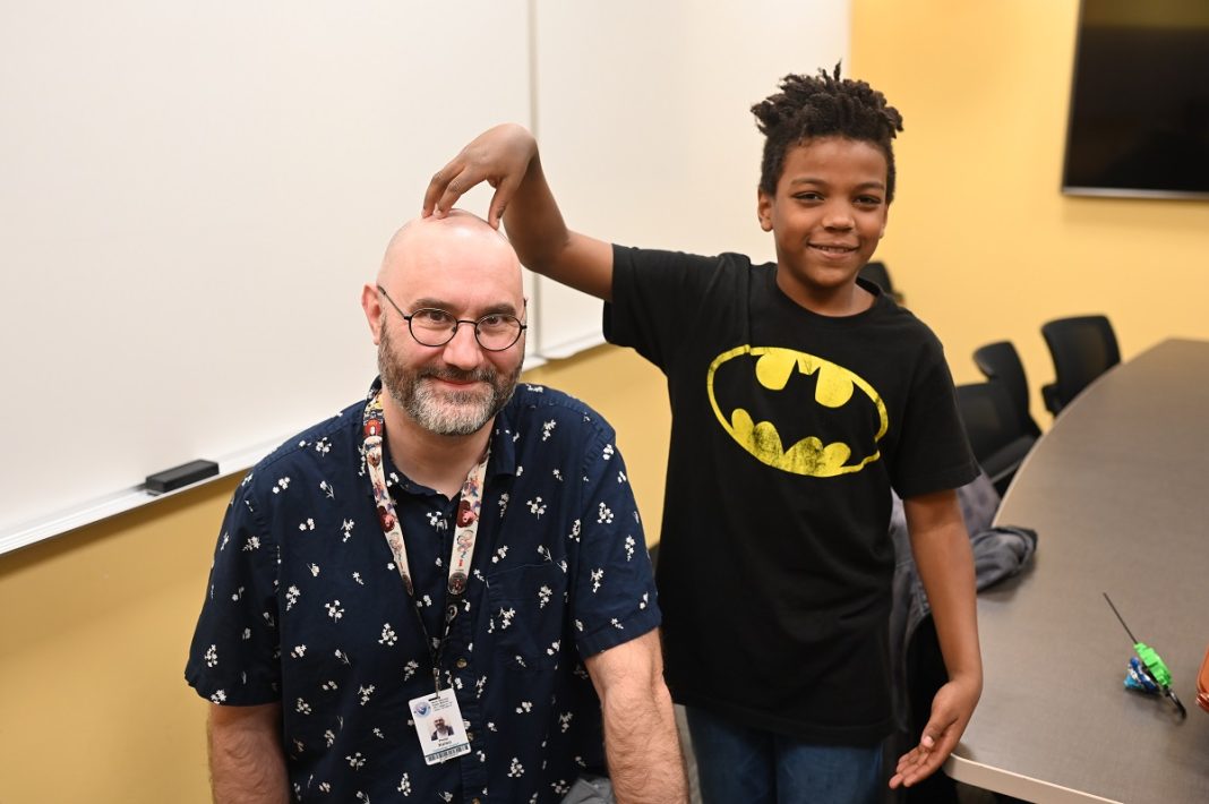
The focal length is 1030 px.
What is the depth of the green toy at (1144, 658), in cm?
164.0
